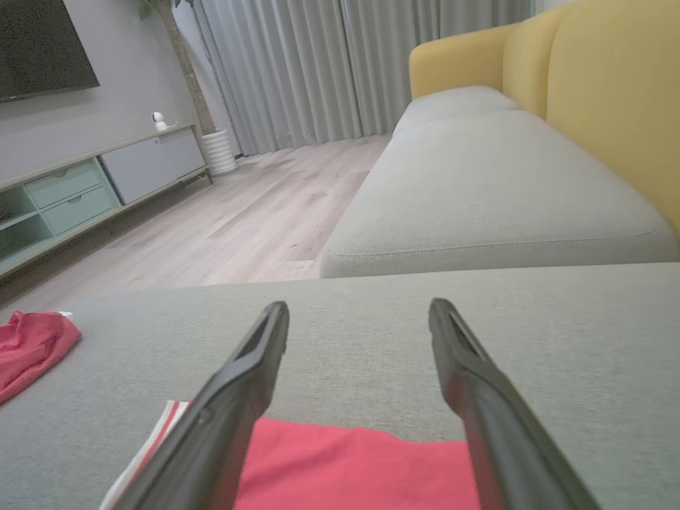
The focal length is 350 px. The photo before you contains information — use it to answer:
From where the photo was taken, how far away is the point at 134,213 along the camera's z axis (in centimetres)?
274.3

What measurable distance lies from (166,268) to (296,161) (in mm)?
1892

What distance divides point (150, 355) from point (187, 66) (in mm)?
3343

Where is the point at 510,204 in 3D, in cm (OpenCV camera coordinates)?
(27.8, -8.3, 56.6)

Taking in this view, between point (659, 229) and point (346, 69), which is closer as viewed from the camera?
point (659, 229)

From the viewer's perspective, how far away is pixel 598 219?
0.491 m

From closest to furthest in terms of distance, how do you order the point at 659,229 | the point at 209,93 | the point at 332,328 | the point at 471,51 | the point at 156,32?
the point at 332,328, the point at 659,229, the point at 471,51, the point at 156,32, the point at 209,93

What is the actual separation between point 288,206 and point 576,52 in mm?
1478

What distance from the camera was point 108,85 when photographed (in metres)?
2.588

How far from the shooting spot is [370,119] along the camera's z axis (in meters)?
3.555

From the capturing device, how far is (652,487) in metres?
0.160

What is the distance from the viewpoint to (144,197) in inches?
94.24

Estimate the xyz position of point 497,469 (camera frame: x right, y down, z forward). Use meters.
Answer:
(0.027, 0.037, 0.056)

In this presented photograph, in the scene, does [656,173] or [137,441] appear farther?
[656,173]

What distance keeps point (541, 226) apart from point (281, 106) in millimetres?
3665

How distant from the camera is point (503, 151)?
0.806m

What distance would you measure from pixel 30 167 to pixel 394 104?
9.340 feet

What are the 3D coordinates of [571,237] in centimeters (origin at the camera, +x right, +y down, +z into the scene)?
(32.9, -2.5, 48.3)

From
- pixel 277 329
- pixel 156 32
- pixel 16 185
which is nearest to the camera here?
pixel 277 329

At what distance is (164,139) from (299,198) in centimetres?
120.5

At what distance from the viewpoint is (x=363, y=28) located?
3217 mm

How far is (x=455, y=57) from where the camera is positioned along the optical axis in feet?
7.792
